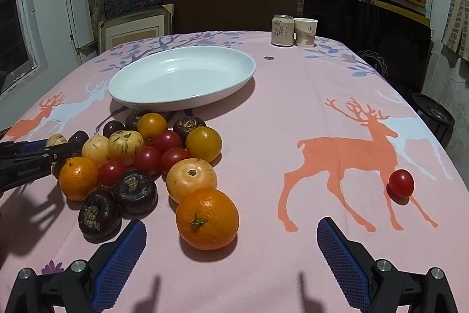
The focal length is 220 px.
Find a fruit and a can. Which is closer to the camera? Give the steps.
Fruit: pixel (206, 216), depth ≈ 13.8 cm
Can: pixel (283, 23), depth ≈ 50.4 cm
Depths: 13.8 < 50.4
Answer: fruit
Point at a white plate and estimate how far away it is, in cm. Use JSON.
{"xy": [184, 78], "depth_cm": 37.9}
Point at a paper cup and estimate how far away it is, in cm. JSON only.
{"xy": [305, 26], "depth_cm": 50.6}
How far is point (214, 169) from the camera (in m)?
0.222
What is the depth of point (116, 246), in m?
0.080
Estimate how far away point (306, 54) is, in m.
0.501
